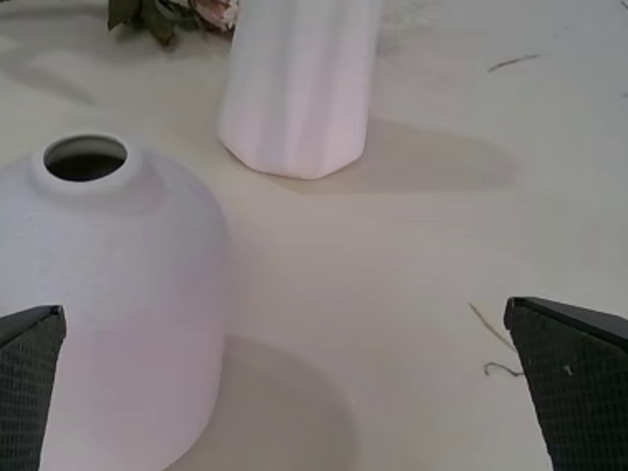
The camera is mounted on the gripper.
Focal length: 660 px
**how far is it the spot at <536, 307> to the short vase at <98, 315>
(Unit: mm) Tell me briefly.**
distance from the spot at <536, 307> to the short vase at <98, 315> is roughly 100 millimetres

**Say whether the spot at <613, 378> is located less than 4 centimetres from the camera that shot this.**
Nope

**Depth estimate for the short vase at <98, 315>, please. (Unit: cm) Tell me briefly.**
The short vase at <98, 315> sits 15.2 centimetres from the camera.

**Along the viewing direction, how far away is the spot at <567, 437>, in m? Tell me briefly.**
The distance from the camera to the spot at <567, 437> is 0.089 metres.

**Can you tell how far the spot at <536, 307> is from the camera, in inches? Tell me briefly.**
The distance from the camera to the spot at <536, 307> is 3.9 inches.

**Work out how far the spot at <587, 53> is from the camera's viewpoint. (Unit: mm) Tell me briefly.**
The camera is separated from the spot at <587, 53> by 501 millimetres.

